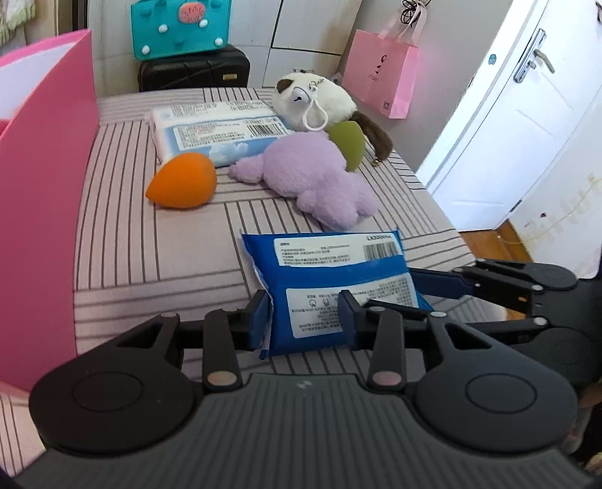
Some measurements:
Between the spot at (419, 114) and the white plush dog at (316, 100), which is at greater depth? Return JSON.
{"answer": "spot at (419, 114)"}
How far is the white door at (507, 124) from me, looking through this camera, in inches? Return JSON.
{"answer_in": 28.8}
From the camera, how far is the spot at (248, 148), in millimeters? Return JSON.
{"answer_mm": 234}
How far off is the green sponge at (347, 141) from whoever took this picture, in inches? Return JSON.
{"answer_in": 10.3}
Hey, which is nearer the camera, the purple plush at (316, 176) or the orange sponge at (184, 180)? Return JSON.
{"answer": "orange sponge"}
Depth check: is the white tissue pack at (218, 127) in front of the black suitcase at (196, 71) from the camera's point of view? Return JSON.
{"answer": true}
